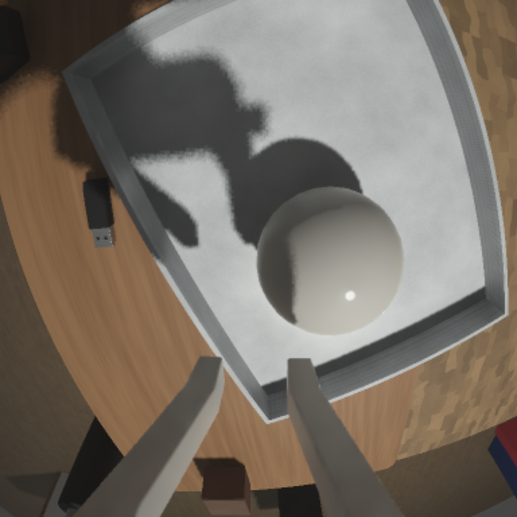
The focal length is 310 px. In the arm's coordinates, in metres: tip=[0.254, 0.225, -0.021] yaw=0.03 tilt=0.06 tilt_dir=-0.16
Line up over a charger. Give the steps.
Charger: at (0, 46)
Spot straight below the gripper: (254, 289)
Error right in the picture ≈ -0.139 m
Error up in the picture ≈ 0.157 m
Picture right, in the arm's axes = (cos(yaw), sin(yaw)) = (cos(0.03), sin(0.03)) = (1.000, 0.030)
Picture up, in the arm's axes = (-sin(yaw), cos(yaw)) = (-0.030, 1.000)
Move = error right × picture right + error up × picture up = -0.139 × (1.000, 0.030) + 0.157 × (-0.030, 1.000) = (-0.144, 0.153) m
Target = tip + move = (0.254, 0.225) + (-0.144, 0.153) = (0.110, 0.378) m
Length of the move = √((-0.144)² + 0.153²) = 0.210 m
Lined up before moving (within 0.02 m)? 0.210 ≥ 0.02, so no
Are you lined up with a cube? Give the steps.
Cube: at (226, 490)
Spot straight below the gripper: (254, 289)
Error right in the picture ≈ -0.033 m
Error up in the picture ≈ -0.193 m
Picture right, in the arm's axes = (cos(yaw), sin(yaw)) = (cos(0.03), sin(0.03)) = (1.000, 0.030)
Picture up, in the arm's axes = (-sin(yaw), cos(yaw)) = (-0.030, 1.000)
Move = error right × picture right + error up × picture up = -0.033 × (1.000, 0.030) + (-0.193) × (-0.030, 1.000) = (-0.027, -0.194) m
Target = tip + move = (0.254, 0.225) + (-0.027, -0.194) = (0.227, 0.031) m
Length of the move = √((-0.027)² + (-0.194)²) = 0.196 m
Lined up (within 0.02 m)? 0.196 ≥ 0.02, so no
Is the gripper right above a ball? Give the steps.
Ball: at (330, 260)
Spot straight below the gripper: (254, 289)
Error right in the picture ≈ 0.027 m
Error up in the picture ≈ 0.042 m
Picture right, in the arm's axes = (cos(yaw), sin(yaw)) = (cos(0.03), sin(0.03)) = (1.000, 0.030)
Picture up, in the arm's axes = (-sin(yaw), cos(yaw)) = (-0.030, 1.000)
Move = error right × picture right + error up × picture up = 0.027 × (1.000, 0.030) + 0.042 × (-0.030, 1.000) = (0.026, 0.043) m
Target = tip + move = (0.254, 0.225) + (0.026, 0.043) = (0.280, 0.268) m
Length of the move = √(0.026² + 0.043²) = 0.050 m
Lined up (within 0.02 m)? 0.050 ≥ 0.02, so no
